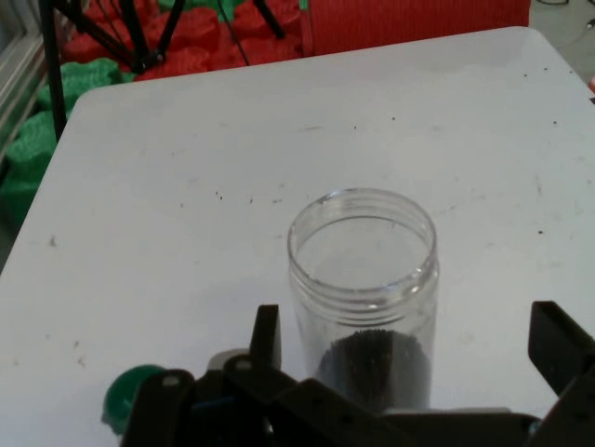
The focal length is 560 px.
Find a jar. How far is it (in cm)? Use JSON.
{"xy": [363, 244], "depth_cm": 26.2}
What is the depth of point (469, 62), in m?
0.69
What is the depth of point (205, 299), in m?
0.46
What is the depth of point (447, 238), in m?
0.48
